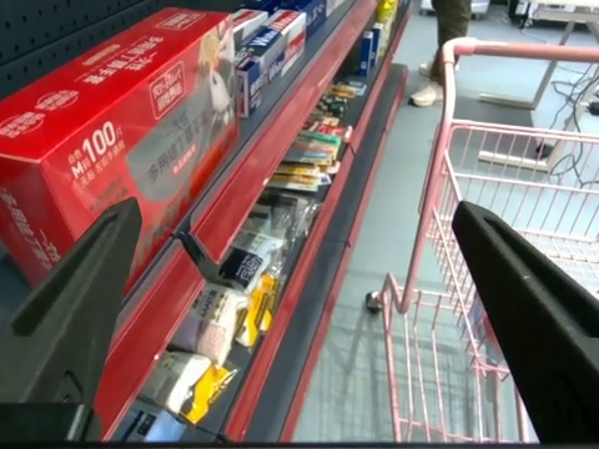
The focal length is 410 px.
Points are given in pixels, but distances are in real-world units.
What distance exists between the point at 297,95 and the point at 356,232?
98.7 centimetres

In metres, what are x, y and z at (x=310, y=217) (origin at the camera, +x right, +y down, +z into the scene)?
(0.022, -0.014, 0.917)

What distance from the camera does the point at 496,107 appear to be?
2279mm

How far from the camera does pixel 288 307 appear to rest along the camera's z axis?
775 mm

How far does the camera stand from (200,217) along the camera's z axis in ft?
1.075

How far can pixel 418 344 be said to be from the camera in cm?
127.6

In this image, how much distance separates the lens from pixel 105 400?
0.785 feet

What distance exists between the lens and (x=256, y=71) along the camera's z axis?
0.442m

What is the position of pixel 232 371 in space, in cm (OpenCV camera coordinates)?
(-10.8, 23.7, 65.7)

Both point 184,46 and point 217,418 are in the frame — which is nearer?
point 184,46

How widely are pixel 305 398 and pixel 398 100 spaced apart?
1.579 m

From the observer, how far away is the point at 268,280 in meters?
0.731

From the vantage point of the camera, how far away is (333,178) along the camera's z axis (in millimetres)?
1039

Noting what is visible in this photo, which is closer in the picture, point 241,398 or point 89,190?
point 89,190

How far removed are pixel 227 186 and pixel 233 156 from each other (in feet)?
0.135

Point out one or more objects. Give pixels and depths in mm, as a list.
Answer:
- red box (95, 137): 211 mm
- shelf (243, 175): 388 mm

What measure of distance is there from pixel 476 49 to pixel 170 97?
68.1 centimetres

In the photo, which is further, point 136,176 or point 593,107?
point 593,107
